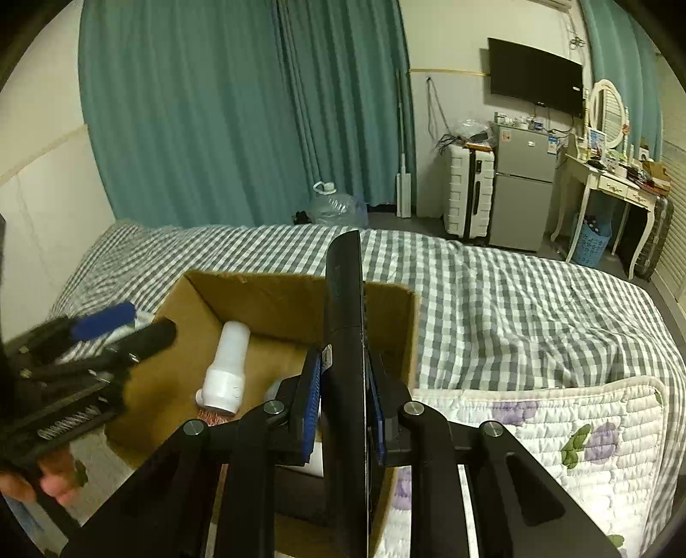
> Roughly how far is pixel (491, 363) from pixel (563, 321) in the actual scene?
13.4 centimeters
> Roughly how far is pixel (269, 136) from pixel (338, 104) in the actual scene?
60.1 centimeters
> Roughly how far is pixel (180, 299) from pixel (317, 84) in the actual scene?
208.9 centimeters
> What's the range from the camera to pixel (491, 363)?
22.0 centimeters
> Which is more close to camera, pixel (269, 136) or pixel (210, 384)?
pixel (210, 384)
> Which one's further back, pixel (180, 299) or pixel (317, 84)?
pixel (317, 84)
